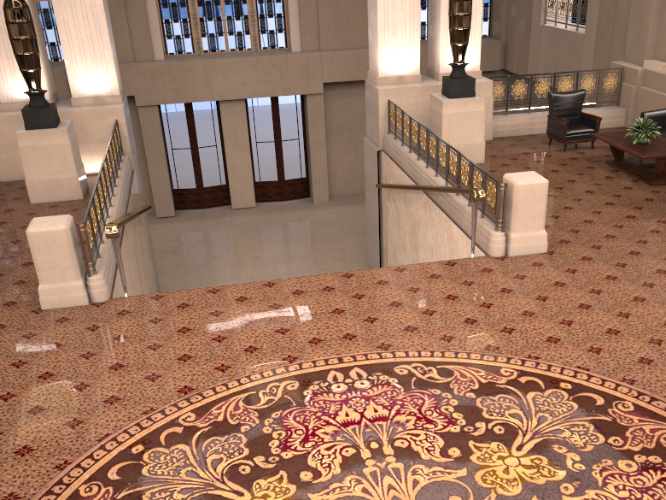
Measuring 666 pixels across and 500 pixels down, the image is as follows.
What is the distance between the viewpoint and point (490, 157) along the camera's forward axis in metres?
12.1

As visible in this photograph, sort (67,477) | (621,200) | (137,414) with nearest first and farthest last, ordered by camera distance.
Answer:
(67,477)
(137,414)
(621,200)

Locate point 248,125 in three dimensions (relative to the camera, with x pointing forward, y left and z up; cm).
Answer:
(1961, 209, 307)

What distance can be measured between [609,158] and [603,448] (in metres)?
7.70

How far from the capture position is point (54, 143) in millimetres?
10632

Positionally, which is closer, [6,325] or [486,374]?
[486,374]

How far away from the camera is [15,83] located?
1181cm

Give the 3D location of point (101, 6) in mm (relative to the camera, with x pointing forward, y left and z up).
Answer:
(11674, 3335, 3462)

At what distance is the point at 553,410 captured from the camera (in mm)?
5428

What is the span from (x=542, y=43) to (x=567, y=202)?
30.0ft

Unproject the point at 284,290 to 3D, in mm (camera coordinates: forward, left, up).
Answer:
(7689, 489, -410)

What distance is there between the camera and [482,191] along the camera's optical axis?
25.9 ft

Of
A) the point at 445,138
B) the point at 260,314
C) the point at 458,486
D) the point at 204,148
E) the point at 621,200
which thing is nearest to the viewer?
the point at 458,486

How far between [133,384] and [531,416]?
10.4 feet

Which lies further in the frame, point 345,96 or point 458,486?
point 345,96

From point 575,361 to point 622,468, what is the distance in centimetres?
141

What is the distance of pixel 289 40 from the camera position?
19.3m

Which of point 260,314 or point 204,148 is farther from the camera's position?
point 204,148

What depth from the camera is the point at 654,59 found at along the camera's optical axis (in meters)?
13.4

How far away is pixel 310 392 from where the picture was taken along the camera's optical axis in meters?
5.84

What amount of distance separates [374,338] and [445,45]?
7499 millimetres

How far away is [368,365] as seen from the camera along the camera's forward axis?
6.20 m

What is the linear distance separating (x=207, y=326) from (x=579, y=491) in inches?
148
